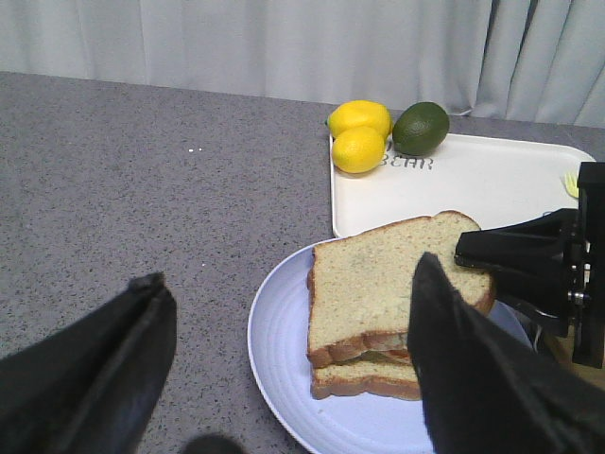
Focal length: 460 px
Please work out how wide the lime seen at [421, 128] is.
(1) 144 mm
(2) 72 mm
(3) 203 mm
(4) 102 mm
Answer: (2) 72 mm
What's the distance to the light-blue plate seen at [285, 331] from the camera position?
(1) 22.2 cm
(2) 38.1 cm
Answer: (2) 38.1 cm
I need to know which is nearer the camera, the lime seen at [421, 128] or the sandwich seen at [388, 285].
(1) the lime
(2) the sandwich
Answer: (2) the sandwich
